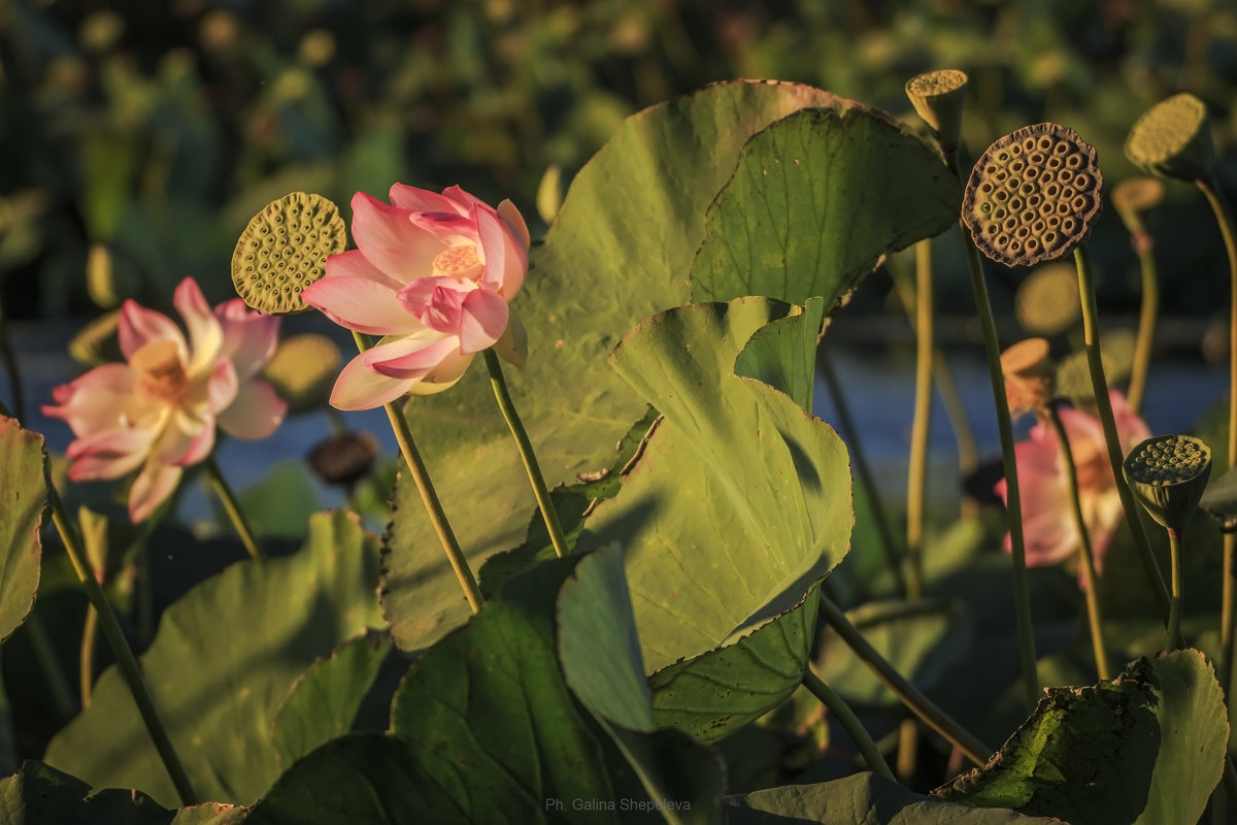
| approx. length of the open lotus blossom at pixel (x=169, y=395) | 22cm |
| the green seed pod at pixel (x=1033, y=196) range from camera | 116cm |
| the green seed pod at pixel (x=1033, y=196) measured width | 9cm |
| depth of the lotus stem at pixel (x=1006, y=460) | 126cm |
